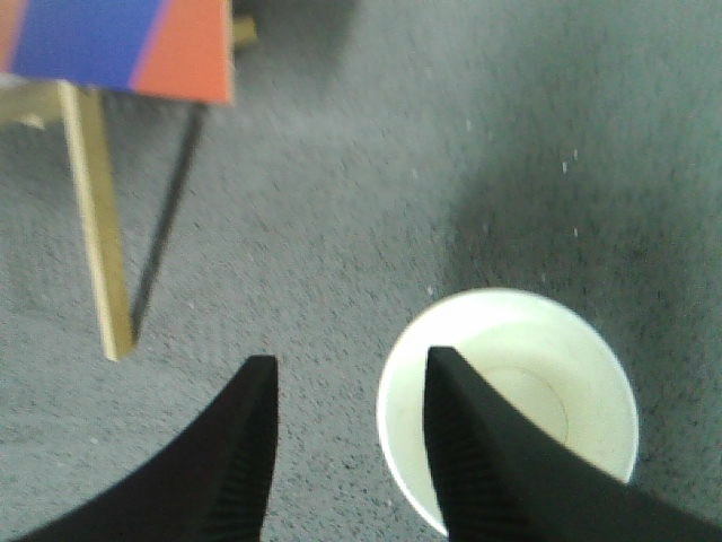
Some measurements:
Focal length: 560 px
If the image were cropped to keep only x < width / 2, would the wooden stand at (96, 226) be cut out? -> no
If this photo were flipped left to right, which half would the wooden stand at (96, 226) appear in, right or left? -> right
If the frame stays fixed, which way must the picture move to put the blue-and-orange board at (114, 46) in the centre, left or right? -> right
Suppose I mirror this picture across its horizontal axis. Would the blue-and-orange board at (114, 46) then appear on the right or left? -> left
